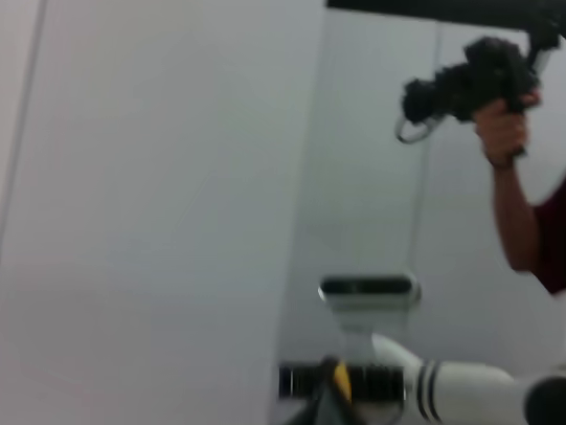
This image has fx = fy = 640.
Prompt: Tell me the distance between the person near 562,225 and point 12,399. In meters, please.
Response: 0.801m.

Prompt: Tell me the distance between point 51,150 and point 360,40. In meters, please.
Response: 0.936m.

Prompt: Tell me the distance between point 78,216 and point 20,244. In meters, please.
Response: 0.079m.

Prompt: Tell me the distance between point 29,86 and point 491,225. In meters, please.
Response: 1.047m.

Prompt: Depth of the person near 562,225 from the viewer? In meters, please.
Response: 0.969m.

